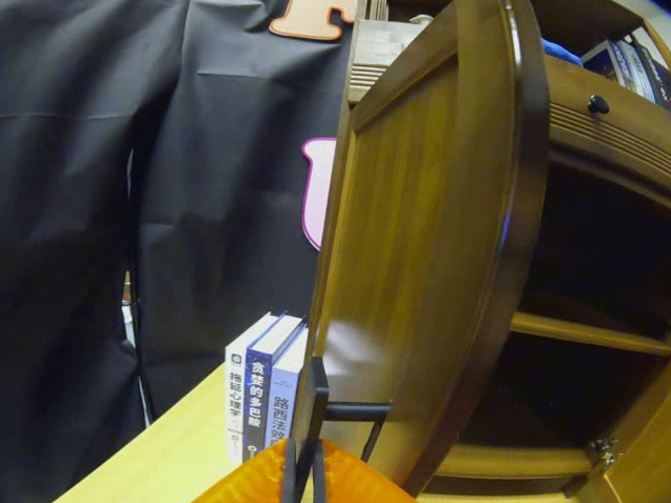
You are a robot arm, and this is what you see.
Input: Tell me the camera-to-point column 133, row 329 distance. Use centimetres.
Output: 63.6 centimetres.
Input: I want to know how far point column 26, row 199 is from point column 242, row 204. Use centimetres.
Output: 41.5 centimetres.
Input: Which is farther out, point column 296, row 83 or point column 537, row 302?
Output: Point column 296, row 83.
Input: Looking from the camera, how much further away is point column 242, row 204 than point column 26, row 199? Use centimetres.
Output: 33.7 centimetres.
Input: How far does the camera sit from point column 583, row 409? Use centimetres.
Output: 49.4 centimetres.
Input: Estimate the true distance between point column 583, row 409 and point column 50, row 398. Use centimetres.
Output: 110.4 centimetres.
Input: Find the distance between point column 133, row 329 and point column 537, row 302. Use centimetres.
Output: 81.1 centimetres.
